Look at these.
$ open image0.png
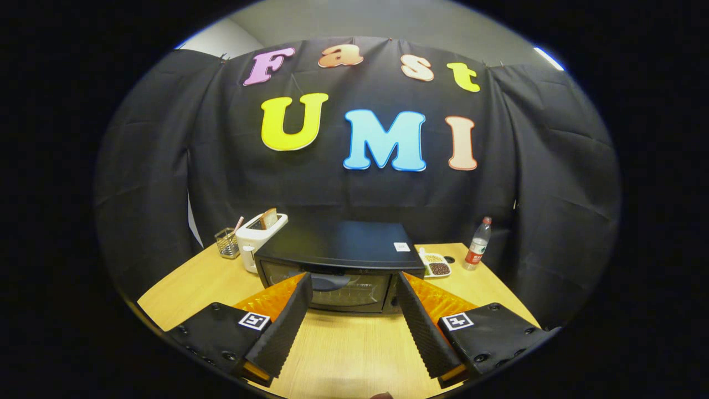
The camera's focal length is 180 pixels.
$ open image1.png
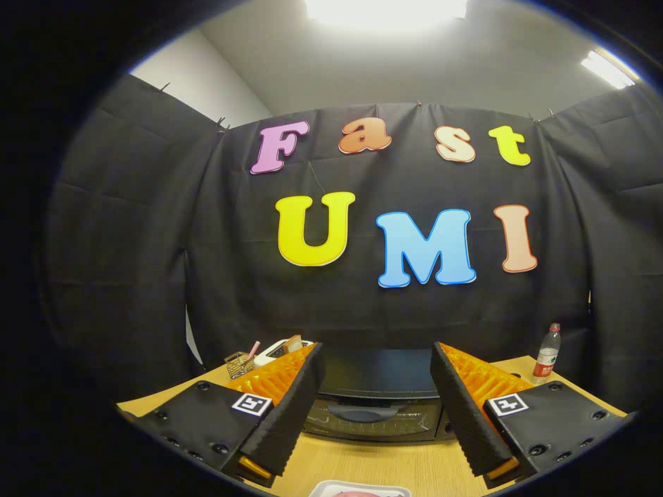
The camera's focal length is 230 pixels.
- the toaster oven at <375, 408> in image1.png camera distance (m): 0.261
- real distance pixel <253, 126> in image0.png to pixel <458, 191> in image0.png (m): 1.106
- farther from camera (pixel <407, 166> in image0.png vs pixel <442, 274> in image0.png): pixel <407, 166> in image0.png
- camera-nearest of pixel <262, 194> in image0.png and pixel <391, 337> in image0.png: pixel <391, 337> in image0.png
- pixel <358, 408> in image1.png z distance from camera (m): 0.268
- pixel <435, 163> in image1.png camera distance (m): 0.843
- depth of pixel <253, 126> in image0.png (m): 0.729
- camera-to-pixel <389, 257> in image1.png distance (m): 0.793
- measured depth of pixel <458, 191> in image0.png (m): 0.819
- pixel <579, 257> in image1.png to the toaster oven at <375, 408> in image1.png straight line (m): 0.996
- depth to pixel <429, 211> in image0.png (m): 0.838
